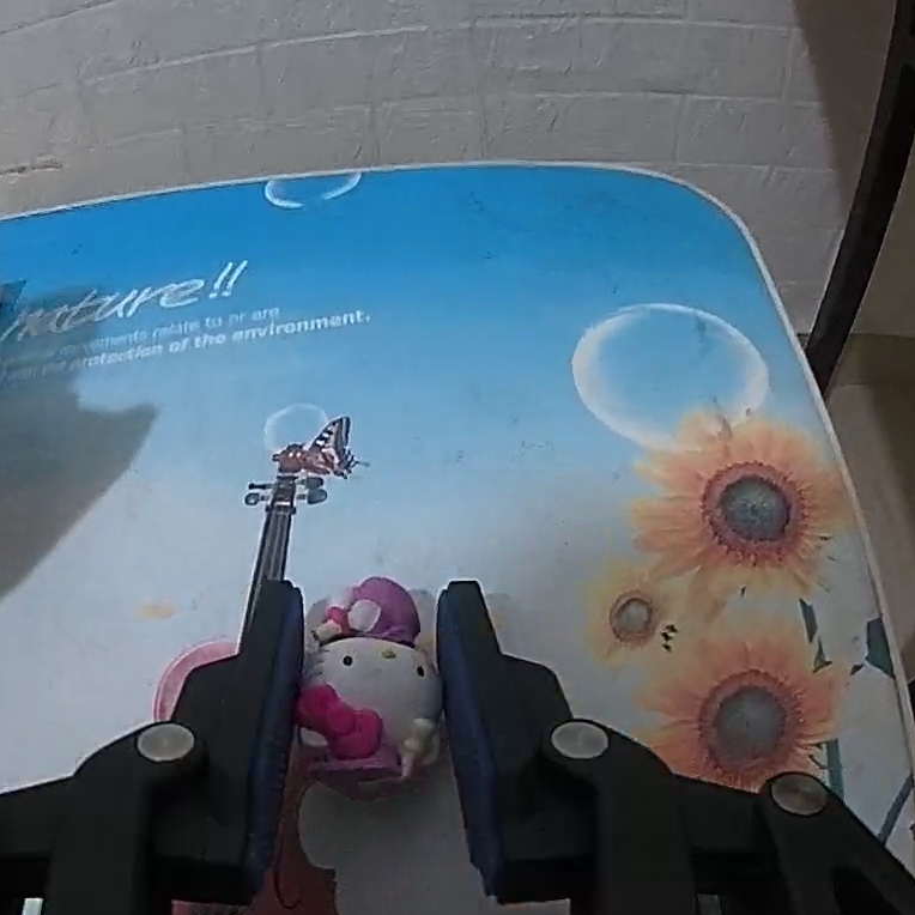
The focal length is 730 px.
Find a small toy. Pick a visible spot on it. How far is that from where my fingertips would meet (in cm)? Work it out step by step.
Where the fingertips would meet: pixel (370, 612), depth ≈ 12.9 cm
Small toy: pixel (379, 606), depth ≈ 11.7 cm
Forward = object depth - fingertip depth = 11.7 - 12.9 = -1.2 cm
Right of the fingertips ≈ 0.1 cm
Down from the fingertips ≈ -0.5 cm
Distance = √(forward² + right² + down²) = √((-1.2)² + 0.1² + (-0.5)²) = 1.3 cm
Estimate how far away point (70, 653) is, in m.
0.139
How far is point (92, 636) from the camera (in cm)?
14.1
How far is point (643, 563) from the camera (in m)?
0.135
